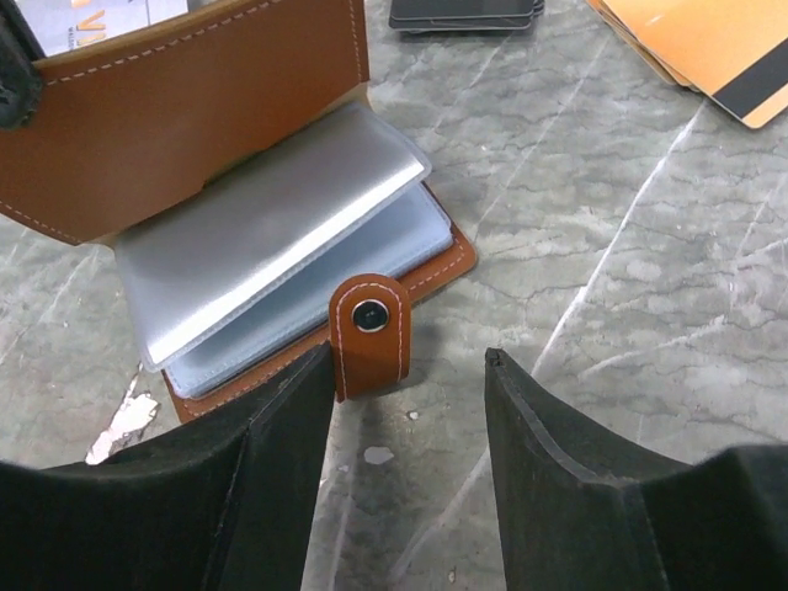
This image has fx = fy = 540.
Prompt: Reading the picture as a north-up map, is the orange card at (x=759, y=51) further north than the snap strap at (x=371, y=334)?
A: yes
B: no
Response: A

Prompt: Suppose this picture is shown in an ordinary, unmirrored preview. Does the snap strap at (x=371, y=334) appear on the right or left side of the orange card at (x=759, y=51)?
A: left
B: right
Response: A

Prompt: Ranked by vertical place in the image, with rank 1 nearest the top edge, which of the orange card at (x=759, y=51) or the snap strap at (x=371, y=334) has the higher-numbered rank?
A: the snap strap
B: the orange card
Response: A

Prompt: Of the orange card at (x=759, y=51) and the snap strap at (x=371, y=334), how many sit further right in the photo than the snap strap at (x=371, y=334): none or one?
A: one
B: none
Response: A

